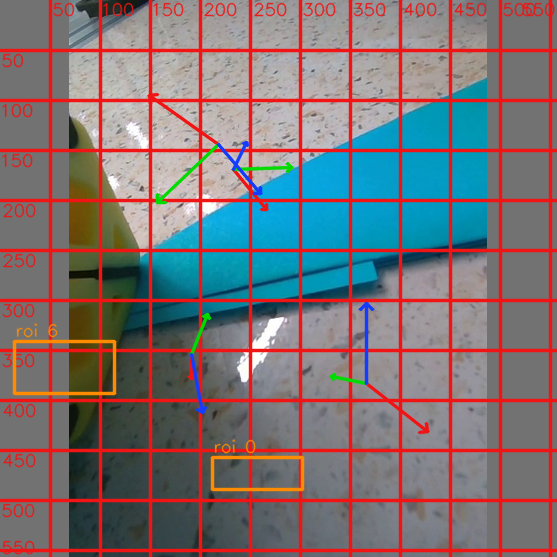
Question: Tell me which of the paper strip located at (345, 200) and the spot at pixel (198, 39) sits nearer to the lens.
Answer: The paper strip located at (345, 200)

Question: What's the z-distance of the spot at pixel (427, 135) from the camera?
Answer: Approximately 9.3 cm

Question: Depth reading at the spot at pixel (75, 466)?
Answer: Approximately 6.4 cm

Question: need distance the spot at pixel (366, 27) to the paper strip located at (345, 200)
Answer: Approximately 11.1 cm

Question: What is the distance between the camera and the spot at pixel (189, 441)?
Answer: Approximately 6.3 cm

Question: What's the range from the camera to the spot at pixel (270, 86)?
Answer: Approximately 14.1 cm

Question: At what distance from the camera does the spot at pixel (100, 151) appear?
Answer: Approximately 14.1 cm

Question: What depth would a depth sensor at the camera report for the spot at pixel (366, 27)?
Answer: Approximately 15.5 cm

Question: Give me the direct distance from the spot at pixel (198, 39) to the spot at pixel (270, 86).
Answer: Approximately 9.0 cm

